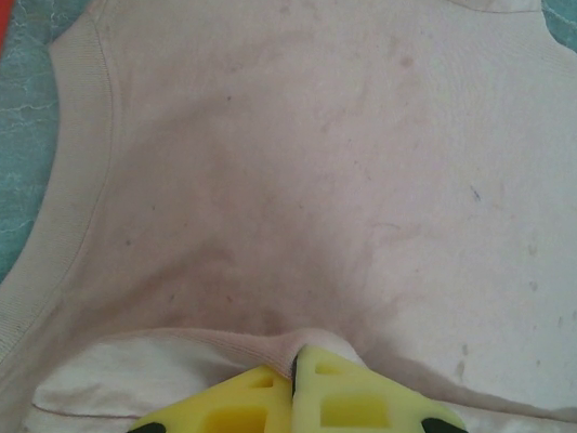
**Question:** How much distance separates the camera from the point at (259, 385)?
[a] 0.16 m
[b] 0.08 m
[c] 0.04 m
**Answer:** b

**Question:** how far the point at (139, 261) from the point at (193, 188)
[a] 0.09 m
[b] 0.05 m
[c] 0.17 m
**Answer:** b

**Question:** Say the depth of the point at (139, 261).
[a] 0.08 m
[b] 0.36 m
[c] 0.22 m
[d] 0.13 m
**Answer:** c

